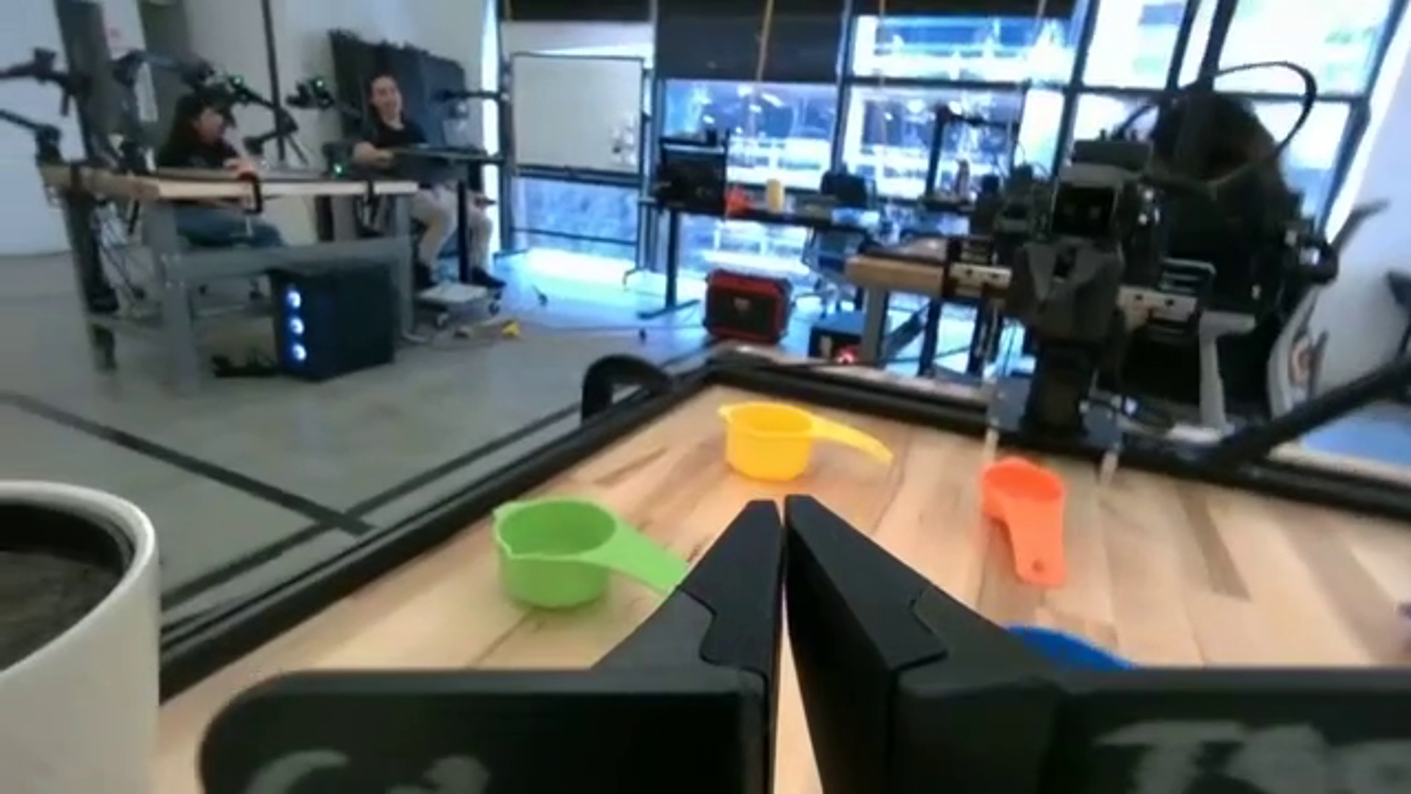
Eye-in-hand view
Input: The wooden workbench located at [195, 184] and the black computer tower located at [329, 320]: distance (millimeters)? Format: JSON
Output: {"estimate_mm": 777}
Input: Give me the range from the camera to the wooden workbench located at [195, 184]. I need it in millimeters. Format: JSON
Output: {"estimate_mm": 2987}
